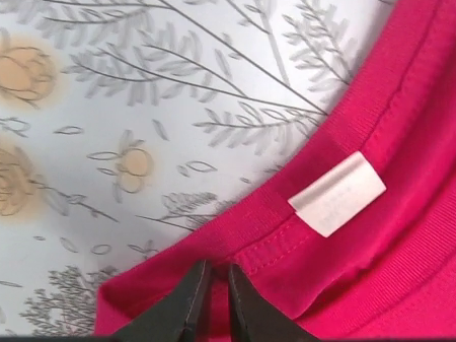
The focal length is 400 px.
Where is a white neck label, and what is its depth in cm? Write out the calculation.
Location: (336, 192)
Edges: (304, 221), (373, 169)
Apparent size = sqrt((373 - 304)^2 + (221 - 169)^2) = 86 px
True size ≈ 2.9 cm
Depth = focal length * true size / apparent size = 400 * 2.9 / 86 = 13.5 cm
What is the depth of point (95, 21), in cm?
11.8
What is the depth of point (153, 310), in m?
0.096
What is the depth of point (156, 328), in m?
0.084
